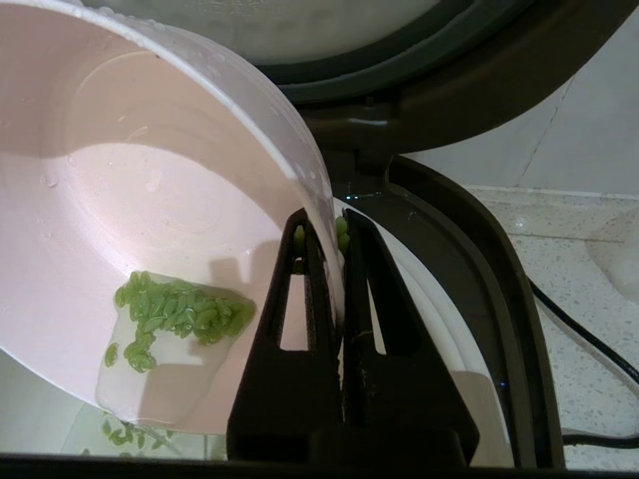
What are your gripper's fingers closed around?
The rim of the pale pink container
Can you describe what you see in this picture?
My black gripper is holding a tilted pale pink container with wet green grains in it, over what looks like an open rice cooker on a speckled countertop.
How far is the bowl at (62, 166) from me, looking through this camera? Roughly is fine.
17 cm
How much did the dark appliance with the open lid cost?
I can't tell its price from the photo.
